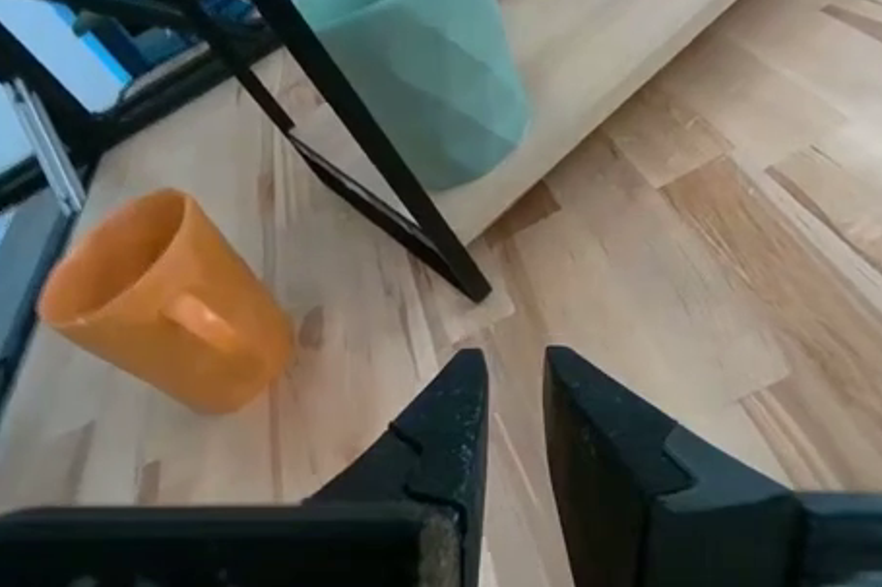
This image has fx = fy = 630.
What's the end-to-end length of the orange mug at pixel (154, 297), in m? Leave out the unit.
0.12
